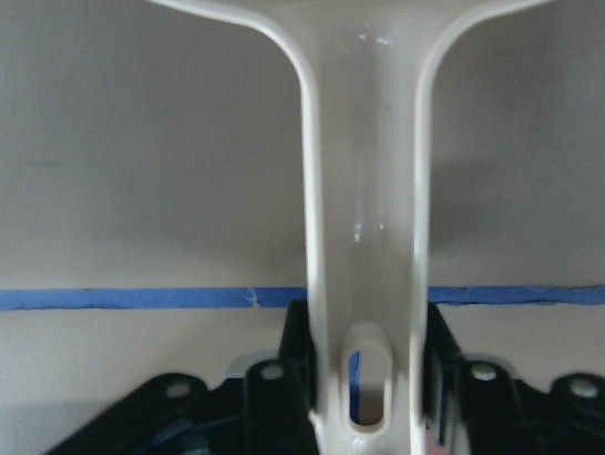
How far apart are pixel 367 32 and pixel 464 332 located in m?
0.126

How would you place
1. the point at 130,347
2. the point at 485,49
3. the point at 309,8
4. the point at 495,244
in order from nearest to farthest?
1. the point at 309,8
2. the point at 485,49
3. the point at 495,244
4. the point at 130,347

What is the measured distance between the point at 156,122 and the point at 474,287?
135 millimetres

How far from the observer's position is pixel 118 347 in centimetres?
21.5

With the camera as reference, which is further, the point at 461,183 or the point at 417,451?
the point at 461,183

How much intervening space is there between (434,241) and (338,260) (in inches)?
2.43

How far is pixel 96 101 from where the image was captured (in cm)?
18.2

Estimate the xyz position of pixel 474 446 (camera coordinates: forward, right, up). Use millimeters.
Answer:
(84, 29, -36)

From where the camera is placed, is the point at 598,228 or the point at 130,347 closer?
the point at 598,228

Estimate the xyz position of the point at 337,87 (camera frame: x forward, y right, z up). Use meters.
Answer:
(0.143, 0.010, 0.039)

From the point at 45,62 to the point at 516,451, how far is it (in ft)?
0.595

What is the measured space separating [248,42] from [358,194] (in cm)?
6.8

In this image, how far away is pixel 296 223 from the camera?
194 millimetres

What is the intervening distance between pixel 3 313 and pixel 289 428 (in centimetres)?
17.0

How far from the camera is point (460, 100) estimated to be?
0.177 meters

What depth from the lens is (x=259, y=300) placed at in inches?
8.06

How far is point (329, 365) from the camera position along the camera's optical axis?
14.5cm

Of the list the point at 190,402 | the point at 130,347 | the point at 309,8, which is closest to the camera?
the point at 190,402

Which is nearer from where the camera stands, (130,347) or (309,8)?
(309,8)

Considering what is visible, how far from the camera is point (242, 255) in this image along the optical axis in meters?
0.199

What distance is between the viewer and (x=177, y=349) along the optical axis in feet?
0.702

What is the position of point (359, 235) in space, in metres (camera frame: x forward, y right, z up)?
(0.150, 0.017, -0.002)

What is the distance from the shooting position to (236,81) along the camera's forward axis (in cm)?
17.8
